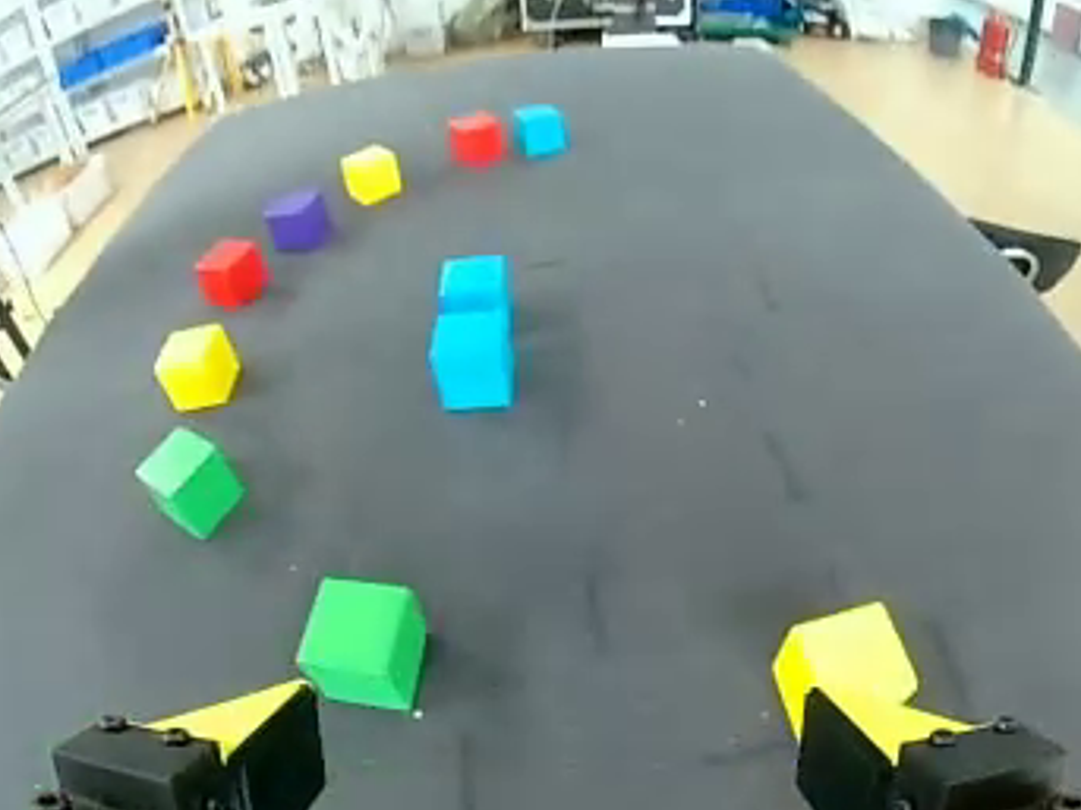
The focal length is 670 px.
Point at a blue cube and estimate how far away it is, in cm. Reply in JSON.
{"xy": [477, 338], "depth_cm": 27.3}
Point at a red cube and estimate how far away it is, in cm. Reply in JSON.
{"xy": [231, 269], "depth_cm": 34.1}
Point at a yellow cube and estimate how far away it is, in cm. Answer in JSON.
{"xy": [196, 364], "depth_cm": 28.0}
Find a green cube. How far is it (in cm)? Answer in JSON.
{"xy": [196, 483], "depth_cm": 23.3}
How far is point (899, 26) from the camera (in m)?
3.711
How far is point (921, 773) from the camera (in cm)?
6.4
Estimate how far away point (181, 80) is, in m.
3.195
